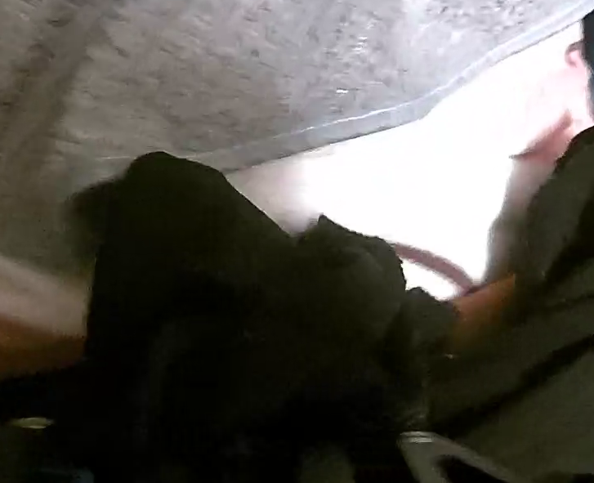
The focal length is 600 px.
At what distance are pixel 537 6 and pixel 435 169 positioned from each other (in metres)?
0.087

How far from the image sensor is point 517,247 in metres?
0.210

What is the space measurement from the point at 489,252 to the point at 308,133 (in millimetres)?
80

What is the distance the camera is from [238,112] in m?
0.158

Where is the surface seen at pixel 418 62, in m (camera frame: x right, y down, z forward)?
(0.040, -0.056, 0.186)

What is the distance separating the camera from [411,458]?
0.280 ft

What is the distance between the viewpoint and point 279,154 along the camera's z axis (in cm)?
17.1

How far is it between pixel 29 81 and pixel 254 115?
64mm

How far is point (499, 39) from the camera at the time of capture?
0.680ft

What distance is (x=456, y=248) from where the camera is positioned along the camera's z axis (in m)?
0.201

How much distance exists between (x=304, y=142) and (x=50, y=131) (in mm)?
71

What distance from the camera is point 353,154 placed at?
0.187 m

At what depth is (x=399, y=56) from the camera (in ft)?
0.594

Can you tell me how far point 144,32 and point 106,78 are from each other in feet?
0.051

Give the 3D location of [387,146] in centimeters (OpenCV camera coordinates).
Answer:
(2.9, -3.0, 19.1)

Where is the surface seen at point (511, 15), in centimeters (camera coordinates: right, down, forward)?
(8.3, -8.2, 20.9)

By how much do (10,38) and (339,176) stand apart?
10.6 centimetres

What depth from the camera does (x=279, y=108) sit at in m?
0.163
